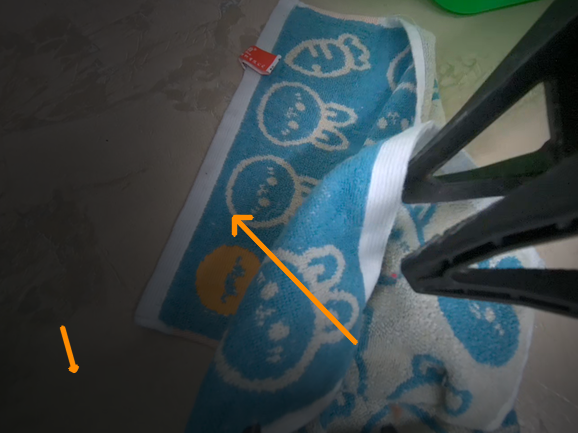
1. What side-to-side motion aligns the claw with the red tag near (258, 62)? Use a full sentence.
Taken left-right from the claw, the red tag near (258, 62) is located 0.042 metres left.
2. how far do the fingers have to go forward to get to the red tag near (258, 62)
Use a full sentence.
Only counting the approach direction, the red tag near (258, 62) is forward of the fingertip plane by 0.190 metres.
